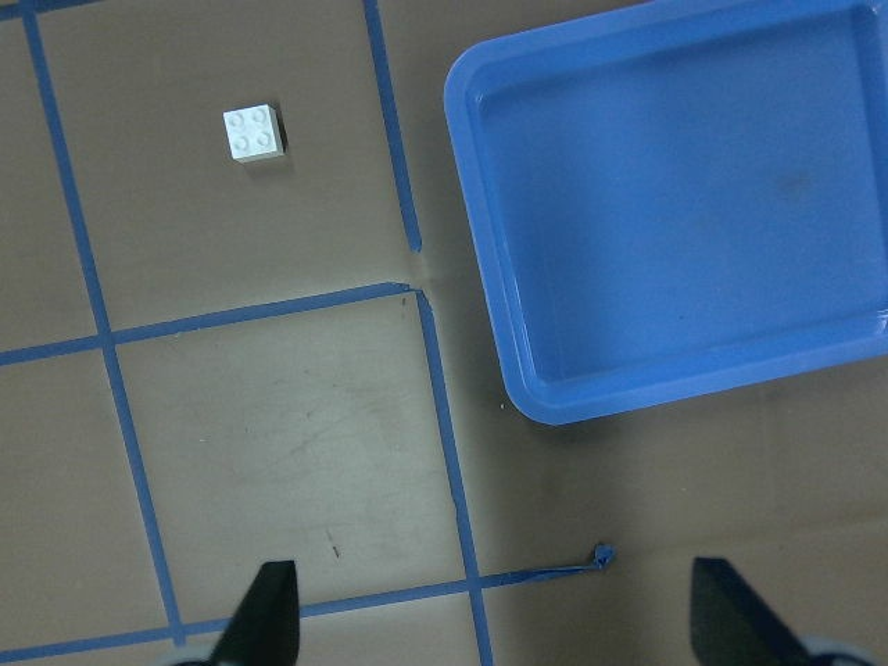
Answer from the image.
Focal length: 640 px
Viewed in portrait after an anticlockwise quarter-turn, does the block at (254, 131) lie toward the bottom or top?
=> Bottom
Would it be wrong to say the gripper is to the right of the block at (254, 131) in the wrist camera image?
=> No
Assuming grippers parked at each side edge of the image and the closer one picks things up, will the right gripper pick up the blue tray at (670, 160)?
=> Yes
